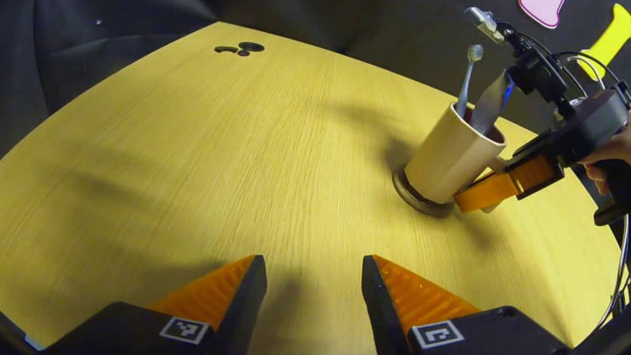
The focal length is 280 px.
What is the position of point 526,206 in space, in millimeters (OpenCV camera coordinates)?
(355, 71, 367)

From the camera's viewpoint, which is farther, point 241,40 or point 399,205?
point 241,40

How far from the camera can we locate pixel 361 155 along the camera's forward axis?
33.8cm

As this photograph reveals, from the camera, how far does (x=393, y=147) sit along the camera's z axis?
0.376 meters

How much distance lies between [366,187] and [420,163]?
0.067 m

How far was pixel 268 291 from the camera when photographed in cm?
18.4

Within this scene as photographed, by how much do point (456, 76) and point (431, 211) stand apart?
0.498 metres

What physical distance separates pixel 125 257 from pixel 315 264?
0.148 metres

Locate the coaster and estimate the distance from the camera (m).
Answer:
[413, 196], 0.297 m

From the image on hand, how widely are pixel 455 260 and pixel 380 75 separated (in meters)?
0.495

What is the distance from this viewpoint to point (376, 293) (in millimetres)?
113

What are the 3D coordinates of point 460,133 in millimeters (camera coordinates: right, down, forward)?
(139, -44, 236)

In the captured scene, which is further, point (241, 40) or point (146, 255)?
point (241, 40)

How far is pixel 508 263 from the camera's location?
26.5 centimetres

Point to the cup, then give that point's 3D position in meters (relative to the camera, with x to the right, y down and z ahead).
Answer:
[454, 158], at (0.138, -0.018, 0.249)

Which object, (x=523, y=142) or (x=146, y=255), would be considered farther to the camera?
(x=523, y=142)

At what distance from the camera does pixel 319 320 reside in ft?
0.583

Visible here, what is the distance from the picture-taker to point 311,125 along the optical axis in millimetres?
352

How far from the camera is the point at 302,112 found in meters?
0.369
